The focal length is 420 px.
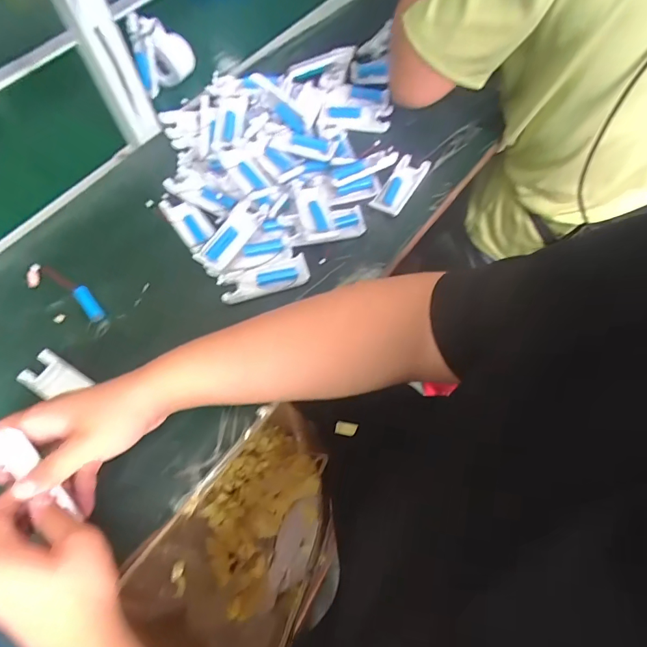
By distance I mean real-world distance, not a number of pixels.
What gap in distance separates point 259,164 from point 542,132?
37.1 cm

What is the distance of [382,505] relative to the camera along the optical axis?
58.2 centimetres

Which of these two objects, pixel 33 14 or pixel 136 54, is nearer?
pixel 136 54

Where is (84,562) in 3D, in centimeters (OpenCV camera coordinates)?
(-17.6, 17.6, 29.8)

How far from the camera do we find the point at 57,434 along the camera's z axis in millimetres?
336

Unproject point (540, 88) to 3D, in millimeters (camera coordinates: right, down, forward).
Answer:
(268, -287, 543)

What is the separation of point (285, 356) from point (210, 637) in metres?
0.58

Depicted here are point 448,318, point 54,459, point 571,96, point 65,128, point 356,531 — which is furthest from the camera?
point 65,128

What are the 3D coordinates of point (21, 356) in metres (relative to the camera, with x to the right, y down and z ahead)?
(-0.340, 0.040, 0.481)

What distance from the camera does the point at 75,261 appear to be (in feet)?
1.77

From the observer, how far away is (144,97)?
60.3 cm

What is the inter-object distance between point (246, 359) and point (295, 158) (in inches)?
12.41

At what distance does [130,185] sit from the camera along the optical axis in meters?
0.56

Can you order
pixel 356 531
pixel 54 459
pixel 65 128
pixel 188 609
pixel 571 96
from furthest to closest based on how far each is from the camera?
pixel 65 128 > pixel 188 609 > pixel 356 531 > pixel 571 96 > pixel 54 459

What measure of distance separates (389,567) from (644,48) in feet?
2.21

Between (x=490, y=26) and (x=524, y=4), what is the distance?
1.33 inches

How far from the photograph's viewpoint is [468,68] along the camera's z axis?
20.41 inches

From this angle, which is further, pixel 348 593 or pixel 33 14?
pixel 33 14

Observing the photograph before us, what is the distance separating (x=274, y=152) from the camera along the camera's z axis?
1.898 ft

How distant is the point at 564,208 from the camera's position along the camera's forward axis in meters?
0.61

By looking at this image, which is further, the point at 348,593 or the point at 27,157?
the point at 27,157

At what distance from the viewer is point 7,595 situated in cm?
28.2

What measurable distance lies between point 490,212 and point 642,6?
0.952ft
